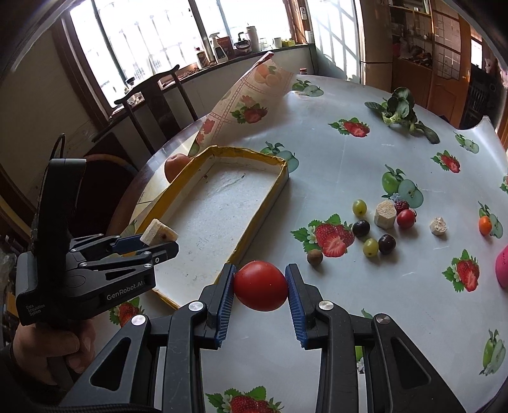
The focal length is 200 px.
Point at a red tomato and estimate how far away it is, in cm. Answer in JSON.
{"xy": [260, 285], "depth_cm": 10.1}
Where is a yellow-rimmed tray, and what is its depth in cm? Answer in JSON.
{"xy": [254, 219], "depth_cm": 27.5}
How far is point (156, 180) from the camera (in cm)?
52.9
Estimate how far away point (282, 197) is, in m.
0.34
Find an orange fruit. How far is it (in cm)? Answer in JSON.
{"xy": [176, 165], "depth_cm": 38.5}
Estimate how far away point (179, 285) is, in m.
0.28
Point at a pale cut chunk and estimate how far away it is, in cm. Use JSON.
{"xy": [157, 234], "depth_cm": 18.9}
